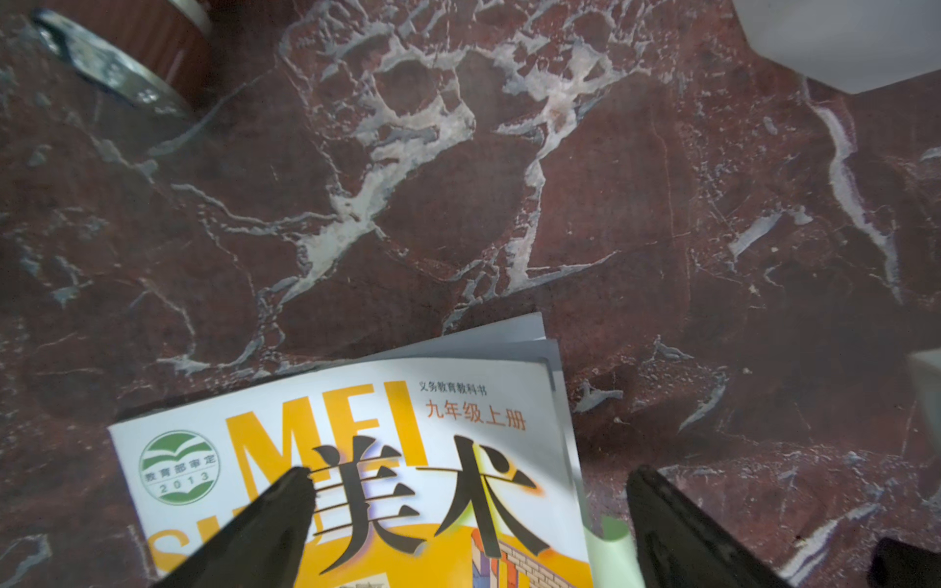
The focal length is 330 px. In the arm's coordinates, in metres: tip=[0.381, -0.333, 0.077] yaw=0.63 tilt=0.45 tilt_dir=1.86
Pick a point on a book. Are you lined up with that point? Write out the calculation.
Book: at (429, 431)
Going straight down, the gripper lands at: (455, 424)
Offset right in the picture: about -0.009 m
Offset up in the picture: about -0.006 m
Picture right, in the arm's axes = (cos(yaw), sin(yaw)) = (cos(0.63), sin(0.63)) = (0.808, 0.589)
Picture up, in the arm's axes = (-sin(yaw), cos(yaw)) = (-0.589, 0.808)
Move = offset right * picture right + offset up * picture up = -0.009 * (0.808, 0.589) + (-0.006) * (-0.589, 0.808) = (-0.004, -0.010) m
New position = tip + move = (0.381, -0.333) + (-0.004, -0.010) = (0.377, -0.343) m
Distance to move = sqrt((-0.004)^2 + (-0.010)^2) = 0.011 m
Lined up (within 0.02 m)? 0.011 < 0.02, so yes
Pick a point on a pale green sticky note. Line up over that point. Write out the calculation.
Pale green sticky note: at (612, 552)
Going straight down, the gripper lands at: (455, 424)
Offset right in the picture: about 0.047 m
Offset up in the picture: about -0.028 m
Picture right, in the arm's axes = (cos(yaw), sin(yaw)) = (cos(0.63), sin(0.63)) = (0.808, 0.589)
Picture up, in the arm's axes = (-sin(yaw), cos(yaw)) = (-0.589, 0.808)
Move = offset right * picture right + offset up * picture up = 0.047 * (0.808, 0.589) + (-0.028) * (-0.589, 0.808) = (0.054, 0.005) m
New position = tip + move = (0.381, -0.333) + (0.054, 0.005) = (0.435, -0.328) m
Distance to move = sqrt(0.054^2 + 0.005^2) = 0.054 m
Lined up already (within 0.02 m)? 0.054 >= 0.02, so no
